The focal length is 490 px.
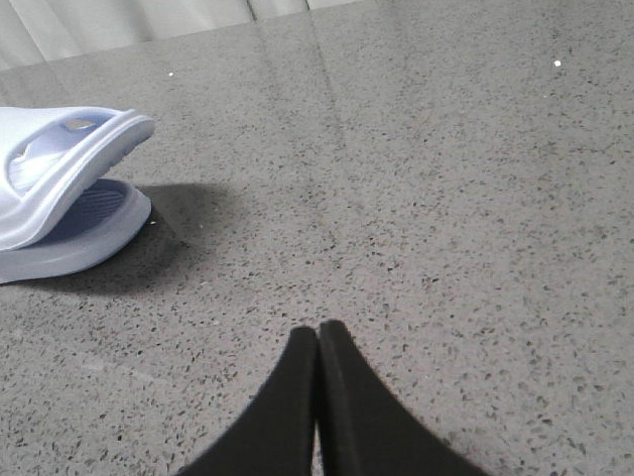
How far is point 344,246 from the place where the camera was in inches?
10.28

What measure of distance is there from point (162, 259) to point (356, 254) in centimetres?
12.2

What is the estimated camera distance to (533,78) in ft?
1.076

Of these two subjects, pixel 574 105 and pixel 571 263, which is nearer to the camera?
pixel 571 263

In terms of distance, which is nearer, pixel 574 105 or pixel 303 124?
pixel 574 105

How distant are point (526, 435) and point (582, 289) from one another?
67mm

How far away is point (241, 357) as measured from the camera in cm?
22.7

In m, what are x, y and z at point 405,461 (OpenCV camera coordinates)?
(0.012, 0.029, 0.065)

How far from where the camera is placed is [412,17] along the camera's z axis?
1.533 ft

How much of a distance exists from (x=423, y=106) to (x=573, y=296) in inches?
7.30

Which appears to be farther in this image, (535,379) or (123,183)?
(123,183)

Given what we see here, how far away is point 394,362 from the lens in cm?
20.2

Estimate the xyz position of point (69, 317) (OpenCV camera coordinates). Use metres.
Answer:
(-0.141, 0.045, 0.285)

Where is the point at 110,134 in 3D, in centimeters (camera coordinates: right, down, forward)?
(-10.4, -5.2, 24.9)

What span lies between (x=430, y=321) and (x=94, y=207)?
223 millimetres

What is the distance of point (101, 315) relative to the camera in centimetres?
27.8

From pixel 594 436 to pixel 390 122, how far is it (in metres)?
0.233

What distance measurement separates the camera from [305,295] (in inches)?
9.56

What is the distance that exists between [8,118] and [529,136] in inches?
11.43

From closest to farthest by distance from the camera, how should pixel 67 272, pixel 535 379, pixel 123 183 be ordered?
pixel 535 379 < pixel 67 272 < pixel 123 183

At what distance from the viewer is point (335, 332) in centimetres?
10.9

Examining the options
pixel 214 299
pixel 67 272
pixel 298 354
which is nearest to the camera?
pixel 298 354

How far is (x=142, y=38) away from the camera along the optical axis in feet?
2.314
